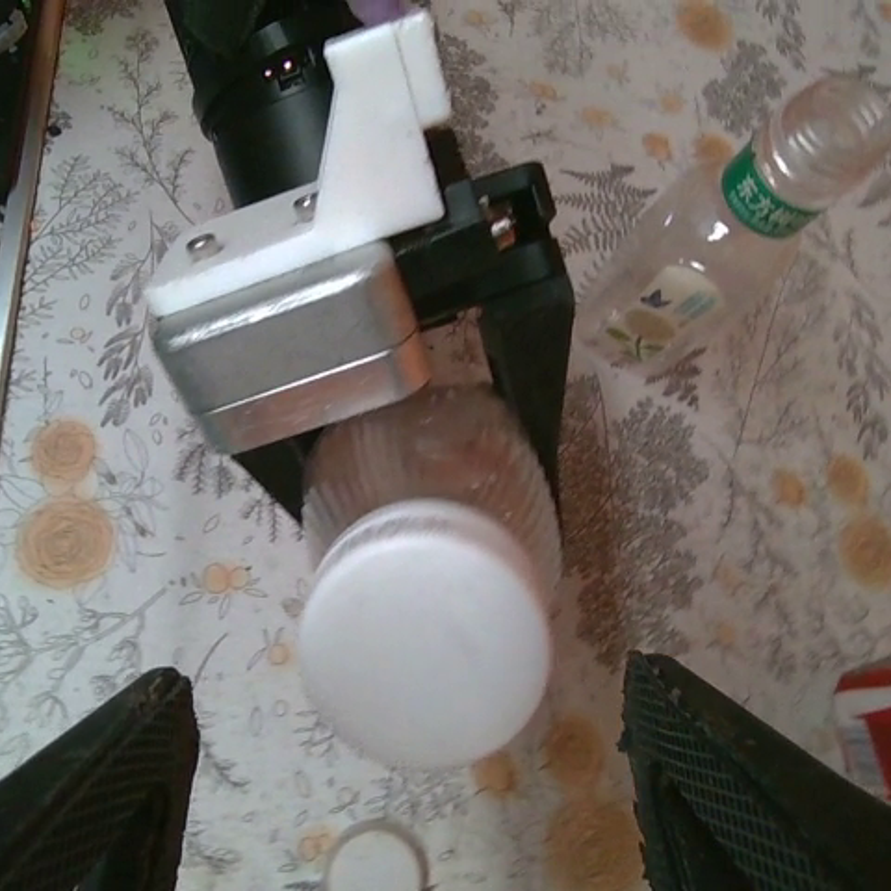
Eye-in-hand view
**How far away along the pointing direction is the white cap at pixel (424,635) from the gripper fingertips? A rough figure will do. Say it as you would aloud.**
Eighteen millimetres

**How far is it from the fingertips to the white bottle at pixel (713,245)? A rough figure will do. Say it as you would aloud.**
Two hundred sixty-five millimetres

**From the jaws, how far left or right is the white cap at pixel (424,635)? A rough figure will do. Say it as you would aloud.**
Right two millimetres

